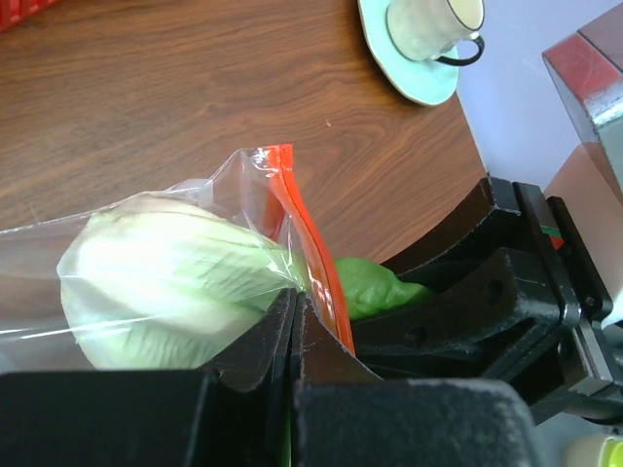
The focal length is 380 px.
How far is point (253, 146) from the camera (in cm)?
35.1
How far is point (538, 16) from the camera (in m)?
0.514
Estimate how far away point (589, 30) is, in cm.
9.2
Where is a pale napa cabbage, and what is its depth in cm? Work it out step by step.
Position in the image: (165, 281)
Endpoints: (60, 283), (304, 280)
Span in pixels = sqrt((304 - 60)^2 + (283 - 280)^2) = 244 px
Physical span: about 8.8 cm
Depth = focal length * physical span / span in pixels = 380 * 8.8 / 244 = 13.7 cm
